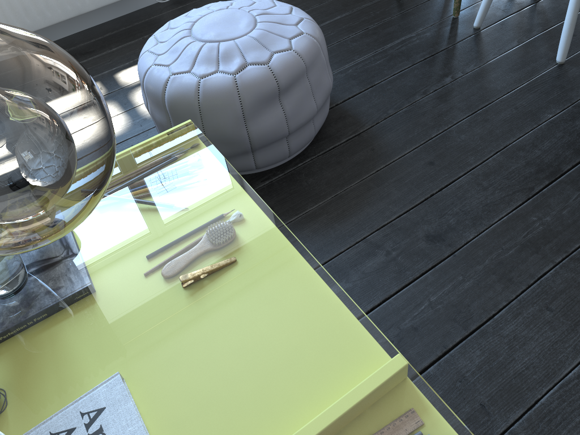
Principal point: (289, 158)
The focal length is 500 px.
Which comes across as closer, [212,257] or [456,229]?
[456,229]

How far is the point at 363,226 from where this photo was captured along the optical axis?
4.46 ft

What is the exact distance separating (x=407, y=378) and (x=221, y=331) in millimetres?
3796

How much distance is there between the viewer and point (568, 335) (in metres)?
1.07

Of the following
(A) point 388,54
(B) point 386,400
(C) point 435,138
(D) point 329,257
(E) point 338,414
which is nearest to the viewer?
(D) point 329,257

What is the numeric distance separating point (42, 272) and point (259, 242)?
4.48m

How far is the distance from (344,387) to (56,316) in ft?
19.5

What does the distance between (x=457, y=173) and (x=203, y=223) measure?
9.58m

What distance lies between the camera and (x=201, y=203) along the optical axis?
10.6 meters

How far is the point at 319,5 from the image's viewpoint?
237cm

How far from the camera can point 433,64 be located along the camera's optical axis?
74.3 inches

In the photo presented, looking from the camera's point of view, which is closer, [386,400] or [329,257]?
[329,257]

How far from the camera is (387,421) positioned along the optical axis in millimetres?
9236

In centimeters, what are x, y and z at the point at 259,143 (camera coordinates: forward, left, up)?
(143, 9, 4)

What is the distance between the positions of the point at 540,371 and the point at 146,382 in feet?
34.3

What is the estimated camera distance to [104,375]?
10.0 meters

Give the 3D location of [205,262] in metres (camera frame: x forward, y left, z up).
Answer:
(10.60, 1.79, -2.22)

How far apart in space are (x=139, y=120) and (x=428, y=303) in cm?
122

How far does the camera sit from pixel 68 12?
2.33 m

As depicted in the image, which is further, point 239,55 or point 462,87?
point 462,87

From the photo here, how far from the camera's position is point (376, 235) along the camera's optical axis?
52.3 inches

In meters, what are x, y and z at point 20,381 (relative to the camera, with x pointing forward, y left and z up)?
(9.70, 5.24, -4.34)

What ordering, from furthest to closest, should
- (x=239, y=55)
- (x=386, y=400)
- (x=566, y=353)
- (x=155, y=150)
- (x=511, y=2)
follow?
1. (x=155, y=150)
2. (x=386, y=400)
3. (x=511, y=2)
4. (x=239, y=55)
5. (x=566, y=353)
